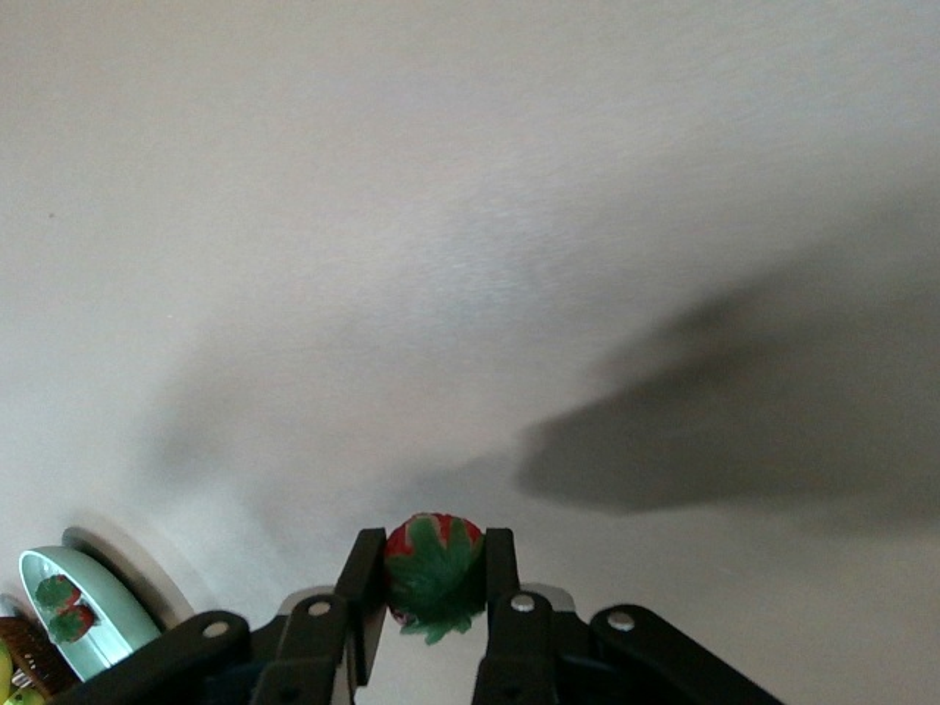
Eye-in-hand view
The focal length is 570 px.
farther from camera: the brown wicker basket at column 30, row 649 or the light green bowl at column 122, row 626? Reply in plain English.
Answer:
The brown wicker basket, it's more distant.
